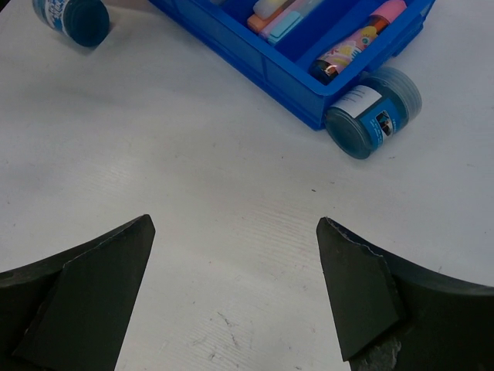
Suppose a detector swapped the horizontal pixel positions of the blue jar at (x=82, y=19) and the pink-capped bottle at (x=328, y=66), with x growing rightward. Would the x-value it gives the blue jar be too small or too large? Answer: too large
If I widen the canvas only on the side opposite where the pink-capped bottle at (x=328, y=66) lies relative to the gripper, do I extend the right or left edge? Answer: left
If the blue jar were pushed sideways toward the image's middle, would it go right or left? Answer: right
